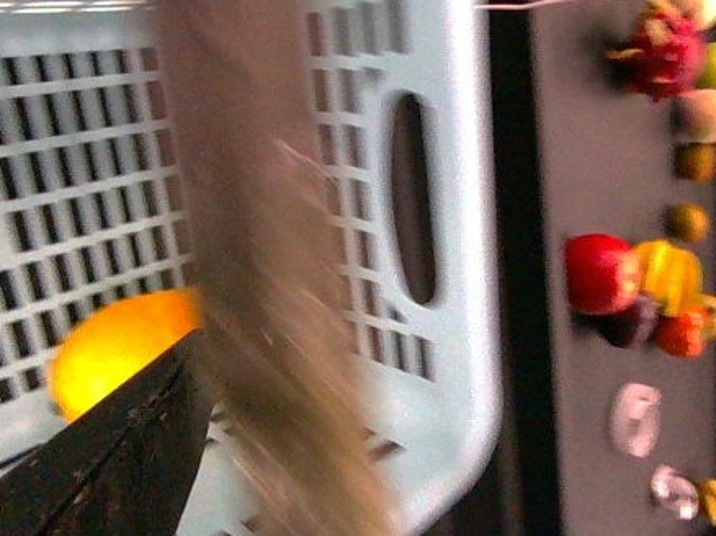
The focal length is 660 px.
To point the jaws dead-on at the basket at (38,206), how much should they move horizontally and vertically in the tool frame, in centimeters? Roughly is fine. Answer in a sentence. Move 21 cm to the left and 9 cm down.
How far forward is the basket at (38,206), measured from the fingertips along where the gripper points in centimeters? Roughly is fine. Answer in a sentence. That'd be 22 cm.
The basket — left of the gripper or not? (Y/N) Y.
